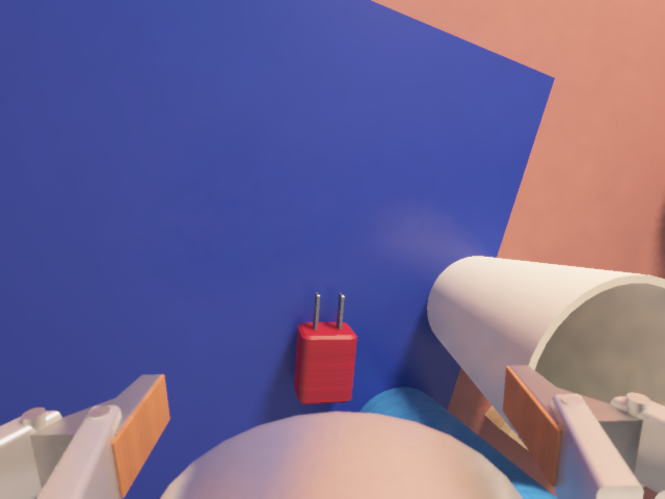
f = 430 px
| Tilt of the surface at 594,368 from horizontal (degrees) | 82 |
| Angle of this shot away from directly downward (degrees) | 16 |
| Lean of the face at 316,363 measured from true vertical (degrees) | 90 |
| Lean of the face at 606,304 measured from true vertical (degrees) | 7 |
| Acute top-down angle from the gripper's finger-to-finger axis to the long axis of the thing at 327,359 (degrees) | 84 |
